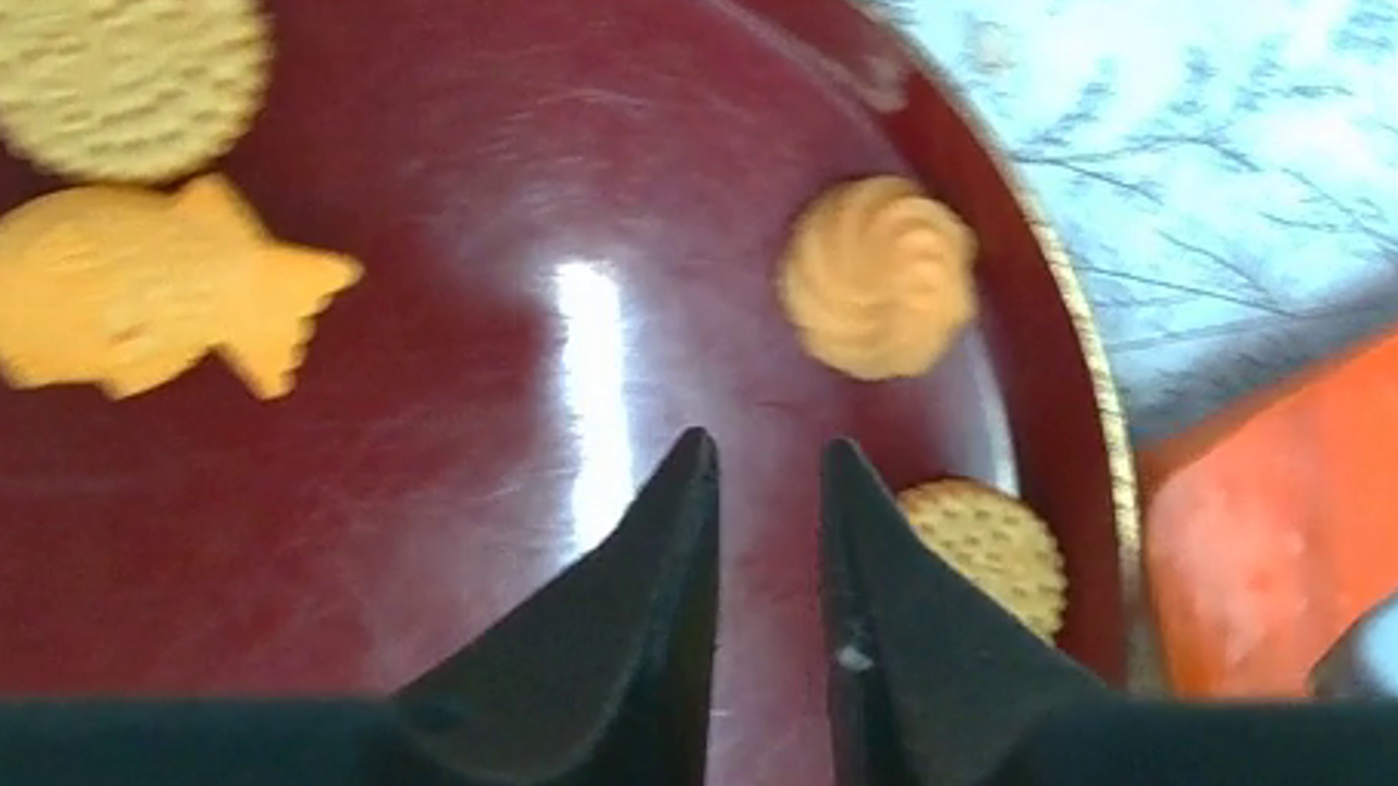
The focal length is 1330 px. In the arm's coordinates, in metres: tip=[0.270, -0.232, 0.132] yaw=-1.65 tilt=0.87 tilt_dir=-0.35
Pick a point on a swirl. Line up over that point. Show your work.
Swirl: at (877, 274)
Going straight down, the gripper lands at: (597, 360)
Offset right in the picture ≈ 0.055 m
Offset up in the picture ≈ 0.016 m
Picture right, in the arm's axes = (cos(yaw), sin(yaw)) = (cos(-1.65), sin(-1.65)) = (-0.079, -0.997)
Picture up, in the arm's axes = (-sin(yaw), cos(yaw)) = (0.997, -0.079)
Move = offset right · picture right + offset up · picture up = 0.055 · (-0.079, -0.997) + 0.016 · (0.997, -0.079) = (0.012, -0.056) m
Target = tip + move = (0.270, -0.232) + (0.012, -0.056) = (0.282, -0.288) m
Length of the move = √(0.012² + (-0.056)²) = 0.057 m
Already lined up (within 0.02 m)? 0.057 ≥ 0.02, so no
